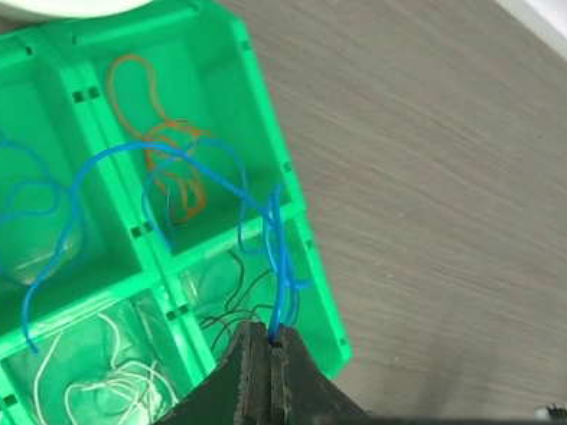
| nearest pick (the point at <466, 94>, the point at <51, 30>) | the point at <51, 30> |
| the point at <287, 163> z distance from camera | 420 mm |
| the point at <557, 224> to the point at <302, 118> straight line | 408 mm |
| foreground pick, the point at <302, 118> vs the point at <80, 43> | the point at <80, 43> |
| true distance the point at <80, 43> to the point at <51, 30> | 19 mm |
